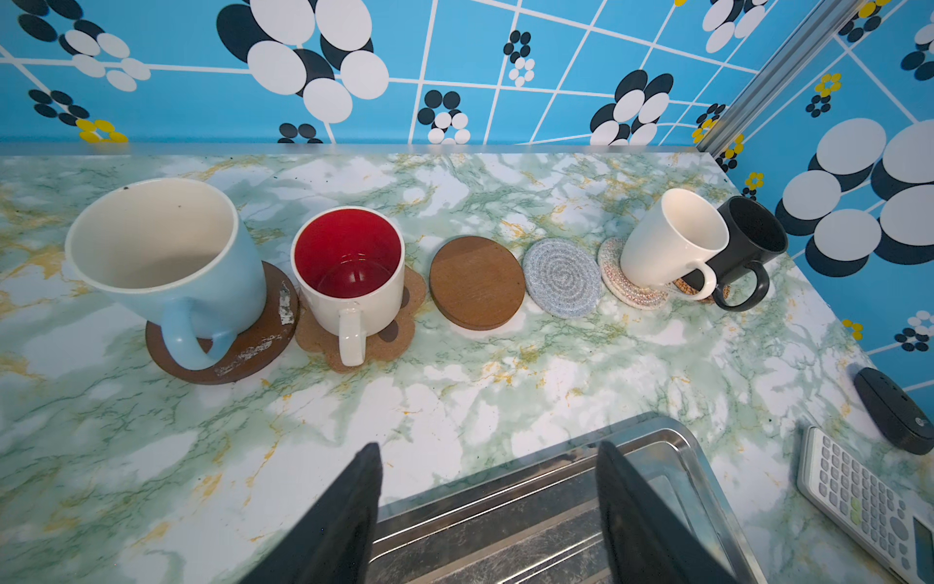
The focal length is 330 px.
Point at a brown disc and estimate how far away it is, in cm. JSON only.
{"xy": [475, 276], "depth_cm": 37.3}
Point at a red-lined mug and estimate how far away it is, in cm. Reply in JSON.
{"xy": [348, 246], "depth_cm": 31.5}
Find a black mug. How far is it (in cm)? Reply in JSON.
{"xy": [754, 220], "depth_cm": 42.4}
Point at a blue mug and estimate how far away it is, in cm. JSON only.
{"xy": [160, 246], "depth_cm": 24.3}
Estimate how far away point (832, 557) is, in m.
0.321
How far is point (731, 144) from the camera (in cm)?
68.2
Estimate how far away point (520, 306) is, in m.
0.380
